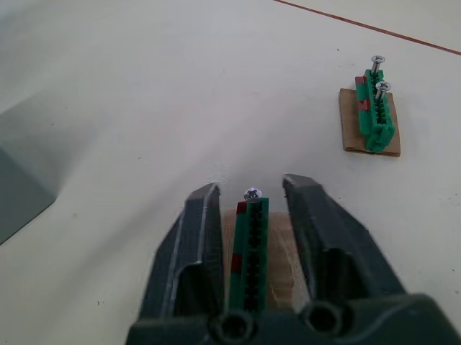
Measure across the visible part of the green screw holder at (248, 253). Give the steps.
Physical span ≈ 1.2 cm
Edges: (233, 253), (267, 255)
Span in pixels = sqrt((267 - 233)^2 + (255 - 253)^2) = 34 px
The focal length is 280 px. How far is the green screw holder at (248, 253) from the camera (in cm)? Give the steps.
Depth = focal length * physical span / span in pixels = 280 * 1.2 / 34 = 9.9 cm
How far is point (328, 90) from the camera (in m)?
0.163
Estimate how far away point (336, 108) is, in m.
0.155
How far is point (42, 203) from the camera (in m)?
0.135
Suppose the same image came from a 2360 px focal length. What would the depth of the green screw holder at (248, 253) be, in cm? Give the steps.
Depth = focal length * physical span / span in pixels = 2360 * 1.2 / 34 = 83.3 cm
